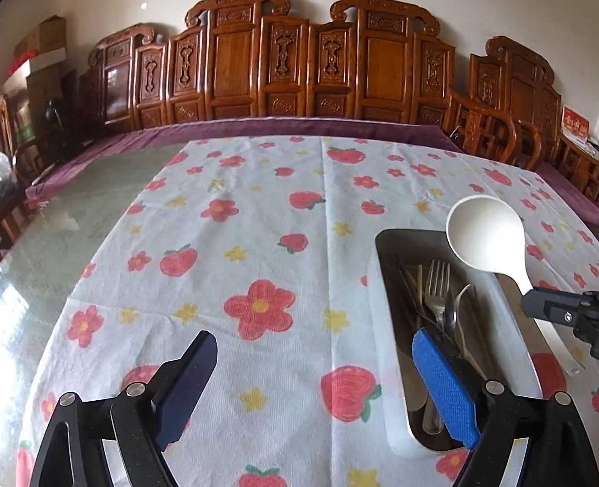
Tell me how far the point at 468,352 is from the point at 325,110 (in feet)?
3.823

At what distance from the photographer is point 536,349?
196 millimetres

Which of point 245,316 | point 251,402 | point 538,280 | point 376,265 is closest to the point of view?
point 251,402

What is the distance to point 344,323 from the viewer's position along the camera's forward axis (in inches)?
9.50

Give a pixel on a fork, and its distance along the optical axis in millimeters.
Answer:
(436, 288), 254 millimeters

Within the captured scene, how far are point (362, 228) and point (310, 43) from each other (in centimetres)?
109.0

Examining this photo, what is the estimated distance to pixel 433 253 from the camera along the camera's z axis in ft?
0.882

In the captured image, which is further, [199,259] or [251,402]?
[199,259]

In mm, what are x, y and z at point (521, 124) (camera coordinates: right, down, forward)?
(774, -442, 655)

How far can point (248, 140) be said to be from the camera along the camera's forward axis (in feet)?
1.958

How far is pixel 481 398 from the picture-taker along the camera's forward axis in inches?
2.33

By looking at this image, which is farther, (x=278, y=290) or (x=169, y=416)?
(x=278, y=290)

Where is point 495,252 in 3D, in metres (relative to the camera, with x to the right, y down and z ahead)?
(0.133, 0.004, 0.151)

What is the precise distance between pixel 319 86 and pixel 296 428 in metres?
1.239

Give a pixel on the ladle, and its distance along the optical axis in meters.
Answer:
(486, 234), 0.152 meters

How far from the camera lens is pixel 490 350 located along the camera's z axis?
20.1 cm

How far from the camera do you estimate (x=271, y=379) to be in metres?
0.201

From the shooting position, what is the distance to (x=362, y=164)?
19.40 inches

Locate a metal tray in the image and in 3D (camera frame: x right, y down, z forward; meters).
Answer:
(380, 312), at (0.066, 0.056, 0.210)

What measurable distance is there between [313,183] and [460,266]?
0.260m
